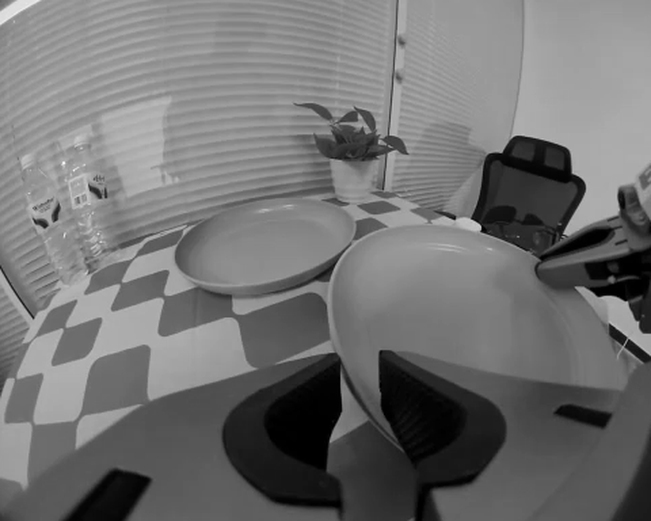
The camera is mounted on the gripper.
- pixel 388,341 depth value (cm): 14.0
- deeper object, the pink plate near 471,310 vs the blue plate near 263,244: blue plate
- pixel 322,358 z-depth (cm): 9.7
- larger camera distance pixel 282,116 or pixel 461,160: pixel 461,160
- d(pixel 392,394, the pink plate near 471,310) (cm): 12.4
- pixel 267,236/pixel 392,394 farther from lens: pixel 267,236
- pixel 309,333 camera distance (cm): 17.6
